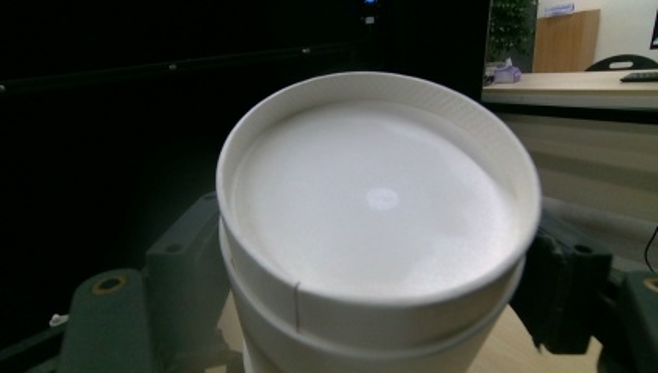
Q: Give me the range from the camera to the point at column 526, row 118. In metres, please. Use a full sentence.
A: The point at column 526, row 118 lies at roughly 1.56 meters from the camera.
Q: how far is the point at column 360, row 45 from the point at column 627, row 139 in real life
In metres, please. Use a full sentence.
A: The distance of the point at column 627, row 139 from the point at column 360, row 45 is about 1.12 meters.
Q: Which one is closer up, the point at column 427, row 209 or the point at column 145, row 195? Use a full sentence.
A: Comparing how far the point at column 427, row 209 and the point at column 145, row 195 are from the camera, the nearer is the point at column 427, row 209.
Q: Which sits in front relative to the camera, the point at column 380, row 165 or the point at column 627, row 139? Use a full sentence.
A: The nearer to the camera, of the point at column 380, row 165 and the point at column 627, row 139, is the point at column 380, row 165.
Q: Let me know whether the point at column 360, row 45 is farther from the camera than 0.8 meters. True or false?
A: True
